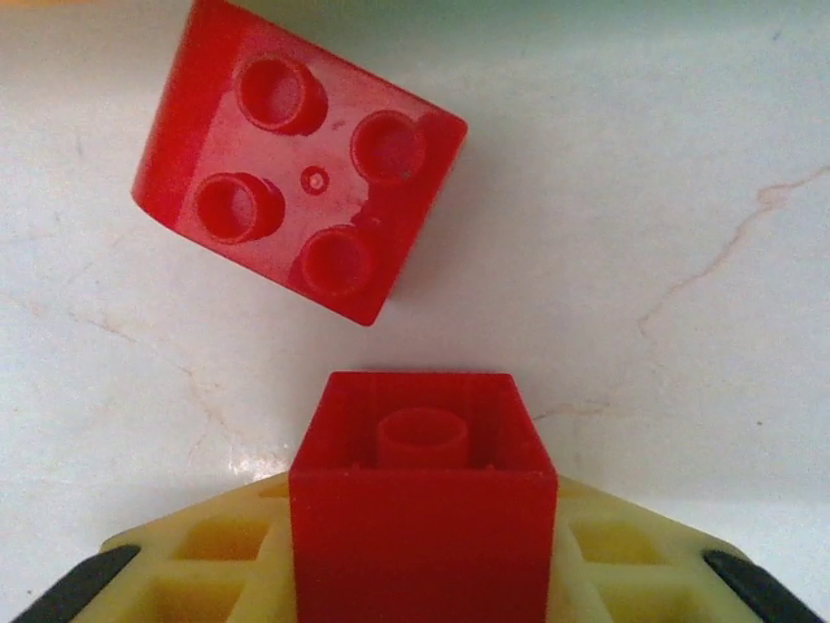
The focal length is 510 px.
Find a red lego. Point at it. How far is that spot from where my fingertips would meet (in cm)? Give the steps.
Where the fingertips would meet: pixel (419, 493), depth ≈ 9.4 cm
Red lego: pixel (289, 161), depth ≈ 7.0 cm
Ahead = object depth - fingertip depth = 7.0 - 9.4 = -2.4 cm
Right of the fingertips ≈ -1.8 cm
Down from the fingertips ≈ -5.4 cm
Straight-line distance = √(ahead² + right² + down²) = √((-2.4)² + (-1.8)² + (-5.4)²) = 6.2 cm
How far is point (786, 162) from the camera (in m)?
0.08
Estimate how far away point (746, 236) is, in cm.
8.4
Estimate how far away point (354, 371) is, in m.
0.10
